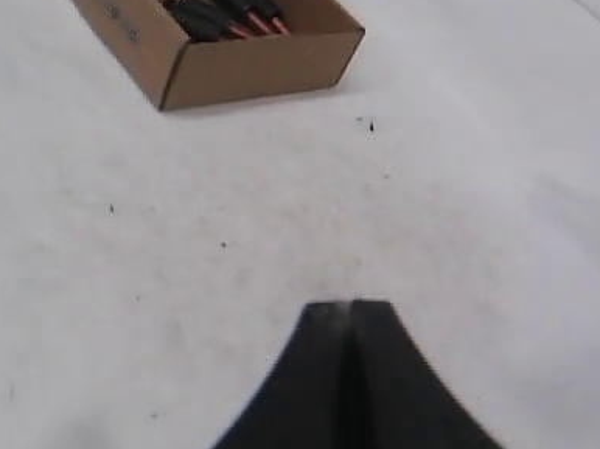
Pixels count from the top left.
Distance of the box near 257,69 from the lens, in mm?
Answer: 457 millimeters.
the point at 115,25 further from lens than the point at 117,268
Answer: Yes.
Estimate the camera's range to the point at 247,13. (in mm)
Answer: 530 millimeters.
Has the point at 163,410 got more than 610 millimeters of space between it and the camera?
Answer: No.
